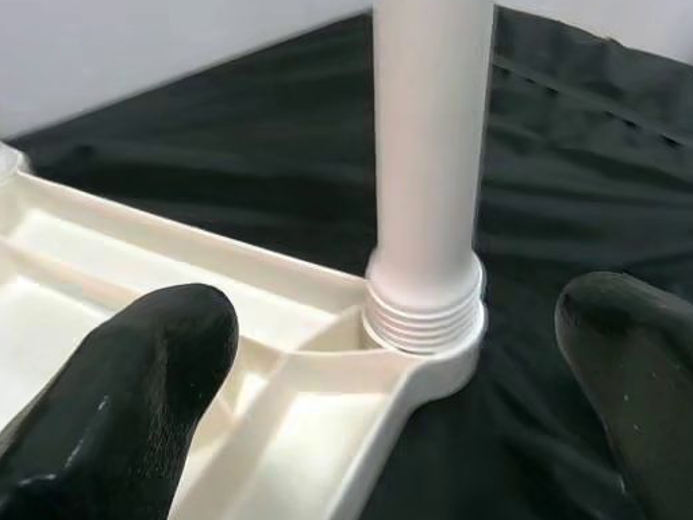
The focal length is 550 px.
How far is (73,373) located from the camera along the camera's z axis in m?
0.065

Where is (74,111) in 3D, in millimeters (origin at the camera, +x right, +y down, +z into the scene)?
(-235, -129, 476)

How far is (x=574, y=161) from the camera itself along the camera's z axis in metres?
0.363

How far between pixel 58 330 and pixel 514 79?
0.379 meters

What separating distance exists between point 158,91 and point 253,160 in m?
0.162

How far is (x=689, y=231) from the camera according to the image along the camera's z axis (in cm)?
30.8

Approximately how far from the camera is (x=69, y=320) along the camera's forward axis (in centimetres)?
28.9

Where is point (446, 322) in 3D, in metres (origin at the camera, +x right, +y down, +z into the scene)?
(0.040, 0.025, 0.221)

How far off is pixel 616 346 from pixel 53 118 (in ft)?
1.644

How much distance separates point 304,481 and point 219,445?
0.041 meters

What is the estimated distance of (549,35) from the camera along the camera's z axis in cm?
50.1

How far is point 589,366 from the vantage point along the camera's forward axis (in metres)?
0.091

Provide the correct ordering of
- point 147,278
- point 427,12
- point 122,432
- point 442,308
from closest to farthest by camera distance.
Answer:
point 122,432
point 427,12
point 442,308
point 147,278

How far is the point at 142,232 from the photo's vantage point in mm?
300

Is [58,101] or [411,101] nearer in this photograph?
[411,101]

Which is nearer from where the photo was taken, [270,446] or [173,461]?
[173,461]

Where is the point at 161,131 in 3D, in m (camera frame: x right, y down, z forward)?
(-0.144, -0.101, 0.431)

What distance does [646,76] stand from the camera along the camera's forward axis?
0.430 m

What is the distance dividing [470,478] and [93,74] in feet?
1.441

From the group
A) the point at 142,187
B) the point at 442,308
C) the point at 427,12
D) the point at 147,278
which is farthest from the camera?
the point at 142,187

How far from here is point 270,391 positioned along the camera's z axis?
237mm

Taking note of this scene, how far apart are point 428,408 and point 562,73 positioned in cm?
33.1
